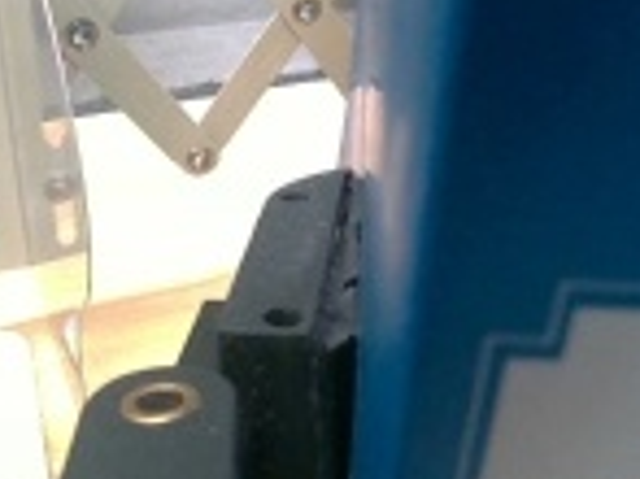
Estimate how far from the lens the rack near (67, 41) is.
26.7 centimetres or so.
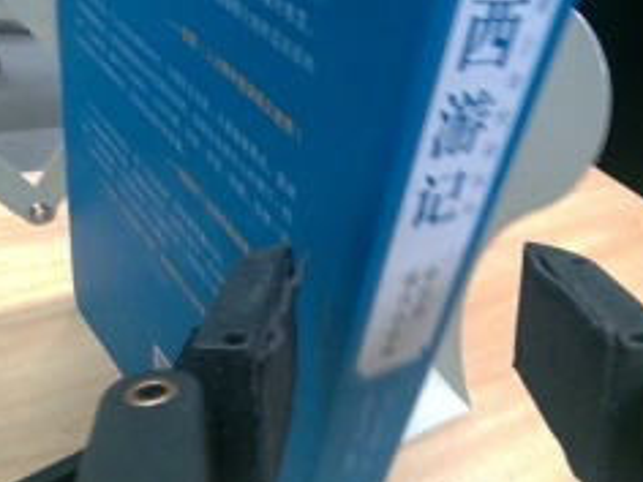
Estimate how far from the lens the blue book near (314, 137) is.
10.1 centimetres or so.
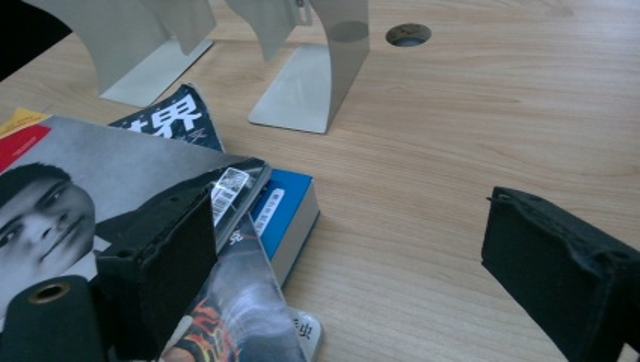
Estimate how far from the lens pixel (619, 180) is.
21.4 centimetres or so.
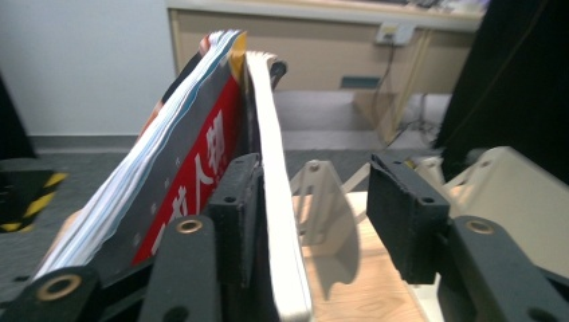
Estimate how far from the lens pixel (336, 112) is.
212.2 centimetres or so.
